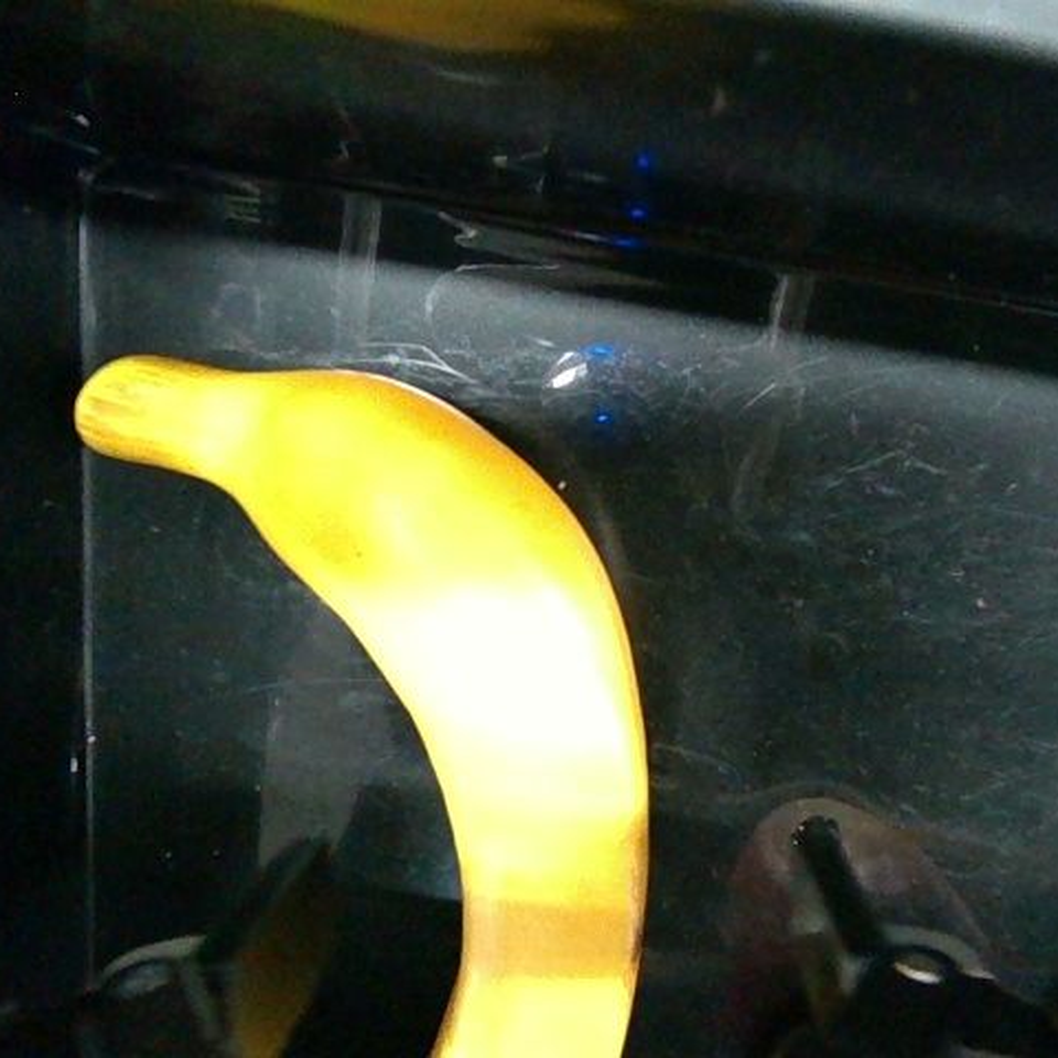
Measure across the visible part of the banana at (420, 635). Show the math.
Real size: about 12.3 cm
Edges: (268, 370), (632, 1006)
Apparent size = sqrt((632 - 268)^2 + (1006 - 370)^2) = 733 px
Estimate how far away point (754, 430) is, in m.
0.154
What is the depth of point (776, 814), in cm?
17.5
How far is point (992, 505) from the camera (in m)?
0.158
